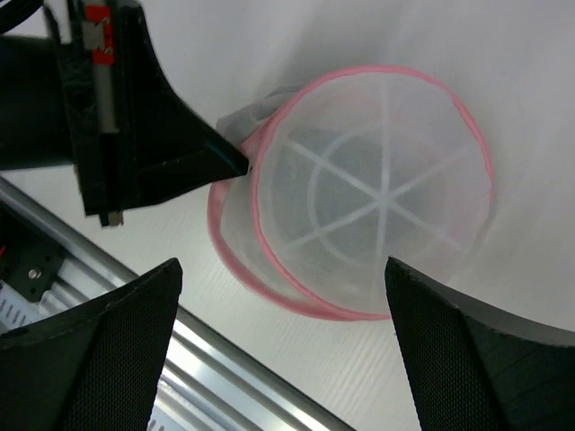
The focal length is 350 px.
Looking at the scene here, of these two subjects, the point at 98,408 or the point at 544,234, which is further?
the point at 544,234

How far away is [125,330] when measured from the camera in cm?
9.7

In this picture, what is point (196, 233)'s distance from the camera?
336 mm

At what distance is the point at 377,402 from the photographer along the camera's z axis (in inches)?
11.77

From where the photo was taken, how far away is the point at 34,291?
0.374 m

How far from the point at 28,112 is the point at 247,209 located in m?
0.129

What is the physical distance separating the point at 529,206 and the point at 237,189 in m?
0.222

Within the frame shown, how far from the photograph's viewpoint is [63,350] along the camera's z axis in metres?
0.071

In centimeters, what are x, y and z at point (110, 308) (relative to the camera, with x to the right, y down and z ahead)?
(-4.6, 2.4, 9.2)

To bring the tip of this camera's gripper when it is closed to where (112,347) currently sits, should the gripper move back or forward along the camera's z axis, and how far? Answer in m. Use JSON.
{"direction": "back", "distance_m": 0.059}

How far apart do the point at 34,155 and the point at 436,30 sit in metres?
0.290

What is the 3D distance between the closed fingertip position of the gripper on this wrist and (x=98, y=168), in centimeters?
9.0

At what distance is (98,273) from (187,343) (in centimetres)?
12.1

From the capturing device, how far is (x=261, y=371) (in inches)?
12.79

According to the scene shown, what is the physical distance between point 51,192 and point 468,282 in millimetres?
419

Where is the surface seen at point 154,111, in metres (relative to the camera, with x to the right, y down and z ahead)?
(-0.065, -0.052, 0.174)

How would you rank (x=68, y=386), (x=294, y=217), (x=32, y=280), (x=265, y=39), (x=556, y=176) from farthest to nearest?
(x=32, y=280) → (x=265, y=39) → (x=556, y=176) → (x=294, y=217) → (x=68, y=386)

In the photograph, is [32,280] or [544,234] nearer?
[544,234]

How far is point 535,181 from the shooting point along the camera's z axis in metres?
0.265

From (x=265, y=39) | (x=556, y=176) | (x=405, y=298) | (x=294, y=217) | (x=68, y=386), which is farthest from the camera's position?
(x=265, y=39)

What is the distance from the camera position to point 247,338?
1.069 ft

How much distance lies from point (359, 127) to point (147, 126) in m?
0.122

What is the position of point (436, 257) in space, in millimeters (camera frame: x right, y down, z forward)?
(102, 28, 237)

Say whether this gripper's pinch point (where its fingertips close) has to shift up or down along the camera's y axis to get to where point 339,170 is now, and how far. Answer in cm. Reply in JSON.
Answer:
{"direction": "up", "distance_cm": 5.0}

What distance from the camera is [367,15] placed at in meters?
0.291

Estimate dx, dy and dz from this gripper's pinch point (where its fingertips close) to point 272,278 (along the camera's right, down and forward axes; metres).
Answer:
(-0.007, 0.021, 0.089)

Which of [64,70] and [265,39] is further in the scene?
[265,39]
